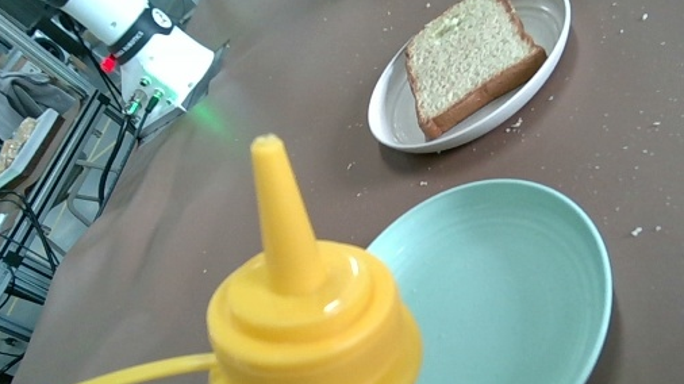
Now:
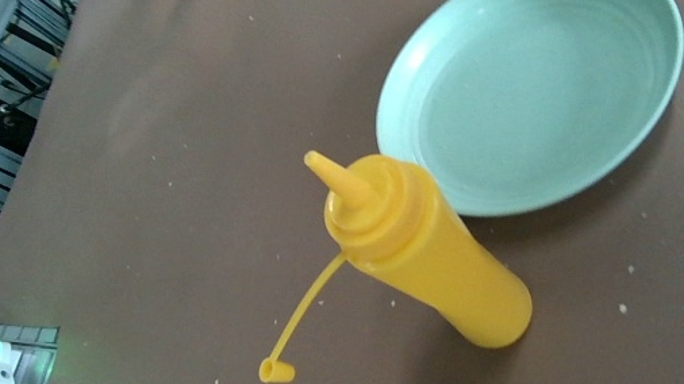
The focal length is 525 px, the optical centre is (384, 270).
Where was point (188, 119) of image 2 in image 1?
[146, 381]
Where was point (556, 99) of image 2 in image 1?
[499, 321]
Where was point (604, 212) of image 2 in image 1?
out of view
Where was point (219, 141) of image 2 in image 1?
out of view
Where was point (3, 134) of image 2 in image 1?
out of view
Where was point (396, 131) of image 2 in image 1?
hidden
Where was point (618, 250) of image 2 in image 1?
out of view
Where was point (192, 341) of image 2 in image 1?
out of view
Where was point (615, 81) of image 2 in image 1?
[554, 295]
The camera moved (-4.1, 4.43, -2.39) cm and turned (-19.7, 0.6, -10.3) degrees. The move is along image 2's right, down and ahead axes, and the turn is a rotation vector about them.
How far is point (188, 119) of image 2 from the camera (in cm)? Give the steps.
In image 1: (146, 381)
Lens distortion: small
Corrected for the turn = (146, 381) rotated by (19.7, -0.6, 10.3) degrees = (139, 154)
Disparity in x = 139 - 188 = -49 px
Pixels from centre = 139 - 384 = -245 px
Depth = (focal length × move right - pixels from centre × move ahead) / disparity = (525 × (-4.1) - (-245) × (-2.39)) / (-49) = (-2152.5 - 585.55) / (-49) = -2738.05 / (-49) = 55.9 cm
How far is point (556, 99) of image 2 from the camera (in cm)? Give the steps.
In image 1: (499, 321)
Lens distortion: small
Corrected for the turn = (499, 321) rotated by (19.7, -0.6, 10.3) degrees = (501, 159)
Disparity in y = 159 - 99 = 60 px
Pixels from centre = 159 - 270 = -111 px
Depth = (focal length × move down - pixels from centre × move ahead) / disparity = (525 × 4.43 - (-111) × (-2.39)) / 60 = (2325.75 - 265.29) / 60 = 2060.46 / 60 = 34.3 cm
